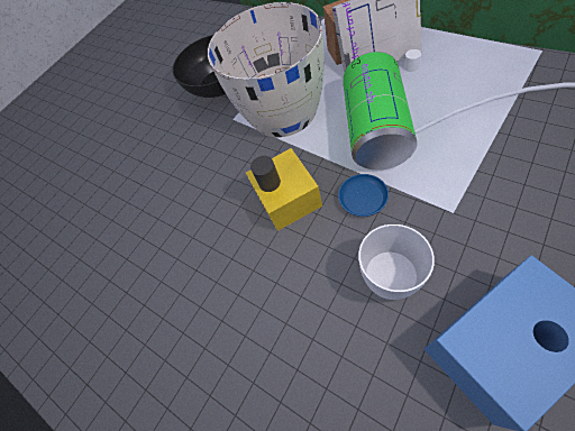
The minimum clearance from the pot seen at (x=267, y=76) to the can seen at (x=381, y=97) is 2.4 cm.
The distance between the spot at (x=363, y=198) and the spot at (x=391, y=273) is 8.8 cm.
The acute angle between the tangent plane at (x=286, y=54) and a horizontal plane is 79 degrees.
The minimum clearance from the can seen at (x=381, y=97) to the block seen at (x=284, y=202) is 5.1 cm.
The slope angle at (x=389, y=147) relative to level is 90 degrees.
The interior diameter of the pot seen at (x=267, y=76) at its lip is 12.4 cm.
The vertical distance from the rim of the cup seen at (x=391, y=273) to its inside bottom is 4.7 cm.
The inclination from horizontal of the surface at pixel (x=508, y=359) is 0 degrees.
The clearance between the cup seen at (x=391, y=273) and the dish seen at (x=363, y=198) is 3.8 cm.
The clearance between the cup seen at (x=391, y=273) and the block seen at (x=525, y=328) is 3.4 cm.
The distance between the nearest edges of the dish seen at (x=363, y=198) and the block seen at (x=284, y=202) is 1.8 cm.
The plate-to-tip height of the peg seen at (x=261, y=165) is 3.0 cm.
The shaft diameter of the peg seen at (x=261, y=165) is 2.3 cm.
